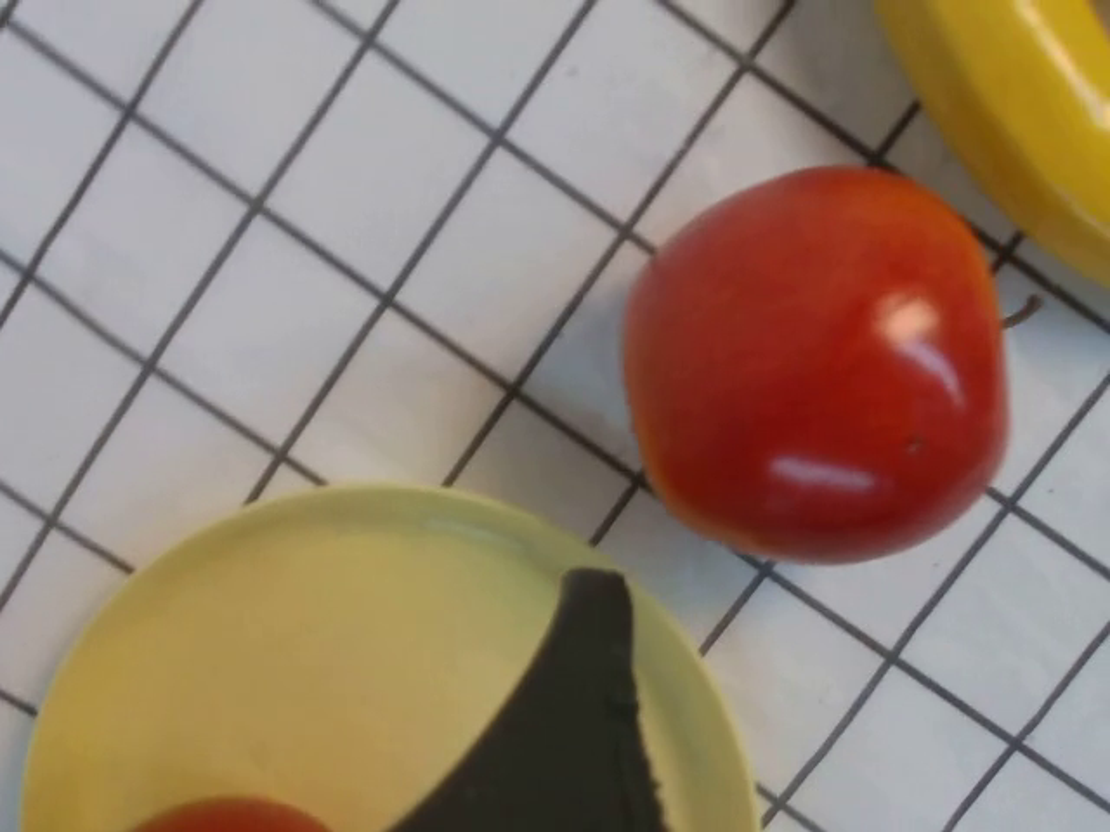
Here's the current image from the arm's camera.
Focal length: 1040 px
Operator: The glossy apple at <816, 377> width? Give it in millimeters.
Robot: 70
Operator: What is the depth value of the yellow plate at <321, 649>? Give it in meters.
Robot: 0.281
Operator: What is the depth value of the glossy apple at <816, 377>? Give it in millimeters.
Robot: 190
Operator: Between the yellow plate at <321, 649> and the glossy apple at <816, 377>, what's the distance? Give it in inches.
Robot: 6.2
